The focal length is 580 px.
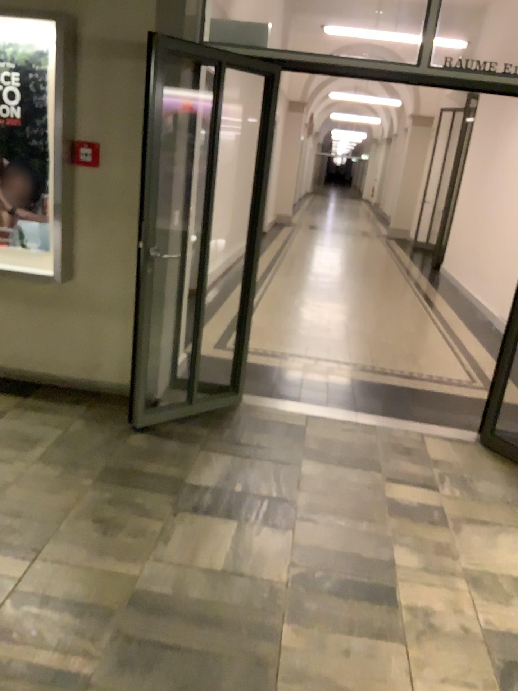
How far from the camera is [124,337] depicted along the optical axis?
12.2 feet

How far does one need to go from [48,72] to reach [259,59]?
1.19 metres

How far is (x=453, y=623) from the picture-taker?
7.34 feet

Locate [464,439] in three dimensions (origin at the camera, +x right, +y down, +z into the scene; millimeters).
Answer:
(1342, 665, 3775)

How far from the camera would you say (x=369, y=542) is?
265 cm

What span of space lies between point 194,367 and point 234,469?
2.62 ft

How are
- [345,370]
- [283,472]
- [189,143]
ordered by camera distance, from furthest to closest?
[345,370] → [189,143] → [283,472]

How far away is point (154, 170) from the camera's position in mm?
3041

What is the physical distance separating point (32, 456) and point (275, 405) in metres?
1.60

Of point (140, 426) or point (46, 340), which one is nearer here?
point (140, 426)

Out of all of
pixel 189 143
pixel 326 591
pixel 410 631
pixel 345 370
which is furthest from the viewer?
pixel 345 370

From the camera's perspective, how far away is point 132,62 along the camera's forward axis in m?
3.26

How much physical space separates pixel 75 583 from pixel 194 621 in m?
0.49

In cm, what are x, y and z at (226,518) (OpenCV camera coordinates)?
(-15, 84, 270)

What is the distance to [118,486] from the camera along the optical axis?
2.84 meters

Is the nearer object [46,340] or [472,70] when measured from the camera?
[472,70]

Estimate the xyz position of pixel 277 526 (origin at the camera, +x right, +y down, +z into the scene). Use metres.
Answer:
(0.09, 0.88, 2.69)

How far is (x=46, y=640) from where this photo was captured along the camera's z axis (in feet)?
6.37

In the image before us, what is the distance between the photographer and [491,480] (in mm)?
3314

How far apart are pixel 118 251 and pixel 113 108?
0.82 metres

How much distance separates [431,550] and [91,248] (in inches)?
100.0

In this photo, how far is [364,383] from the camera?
14.9ft

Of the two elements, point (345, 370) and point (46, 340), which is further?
point (345, 370)
